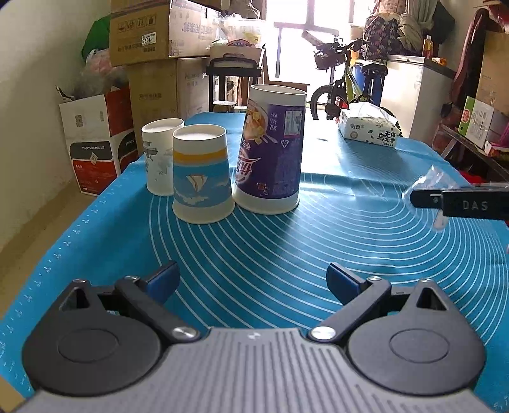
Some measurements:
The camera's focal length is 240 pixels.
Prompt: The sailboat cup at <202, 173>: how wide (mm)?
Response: The sailboat cup at <202, 173> has a width of 53 mm.

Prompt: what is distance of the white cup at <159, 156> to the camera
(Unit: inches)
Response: The camera sees the white cup at <159, 156> at a depth of 9.4 in.

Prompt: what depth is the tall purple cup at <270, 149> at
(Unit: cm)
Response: The tall purple cup at <270, 149> appears at a camera distance of 21.2 cm.

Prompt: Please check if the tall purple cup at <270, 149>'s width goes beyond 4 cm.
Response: yes

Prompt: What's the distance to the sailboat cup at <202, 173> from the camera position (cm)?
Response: Seen from the camera, the sailboat cup at <202, 173> lies at a depth of 20.5 cm.

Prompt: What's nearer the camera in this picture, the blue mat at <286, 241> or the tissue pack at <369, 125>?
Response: Between the tissue pack at <369, 125> and the blue mat at <286, 241>, the nearer to the camera turns out to be the blue mat.

